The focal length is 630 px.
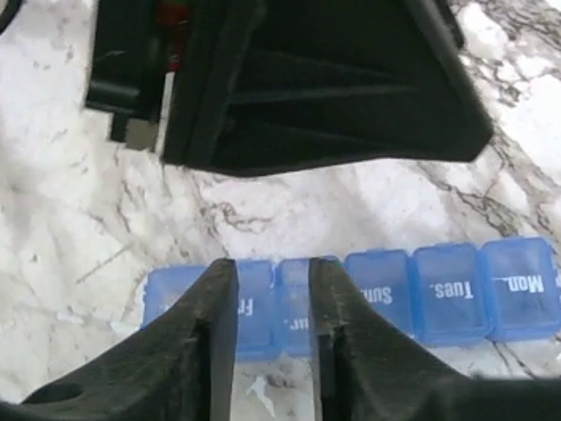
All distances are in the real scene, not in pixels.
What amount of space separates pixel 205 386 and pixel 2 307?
0.236 metres

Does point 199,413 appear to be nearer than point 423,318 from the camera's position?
Yes

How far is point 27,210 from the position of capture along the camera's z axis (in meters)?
0.322

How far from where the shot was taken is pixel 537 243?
251 millimetres

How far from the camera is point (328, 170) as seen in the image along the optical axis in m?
0.306

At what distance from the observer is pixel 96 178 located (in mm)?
324

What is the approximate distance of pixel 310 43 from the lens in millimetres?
134

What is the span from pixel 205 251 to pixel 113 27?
19.2 centimetres

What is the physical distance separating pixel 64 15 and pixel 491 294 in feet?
0.961

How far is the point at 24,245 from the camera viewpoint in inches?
12.37

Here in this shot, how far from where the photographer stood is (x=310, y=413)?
260mm

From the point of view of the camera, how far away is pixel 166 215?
12.18 inches

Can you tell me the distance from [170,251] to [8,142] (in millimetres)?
119

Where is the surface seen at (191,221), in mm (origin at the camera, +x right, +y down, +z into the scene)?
(-43, 5, 305)

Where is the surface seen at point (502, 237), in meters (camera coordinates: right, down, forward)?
(0.100, 0.012, 0.278)

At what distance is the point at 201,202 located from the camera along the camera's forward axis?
30.9cm

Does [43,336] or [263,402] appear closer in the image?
[263,402]

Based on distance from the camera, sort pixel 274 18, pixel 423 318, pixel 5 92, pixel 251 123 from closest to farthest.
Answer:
pixel 274 18 → pixel 251 123 → pixel 423 318 → pixel 5 92

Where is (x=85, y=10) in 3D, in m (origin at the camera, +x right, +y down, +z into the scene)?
(-0.117, -0.120, 0.375)

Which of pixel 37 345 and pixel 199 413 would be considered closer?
pixel 199 413

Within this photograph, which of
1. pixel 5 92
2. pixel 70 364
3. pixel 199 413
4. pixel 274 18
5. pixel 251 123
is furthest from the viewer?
pixel 5 92

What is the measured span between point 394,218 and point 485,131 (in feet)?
0.427
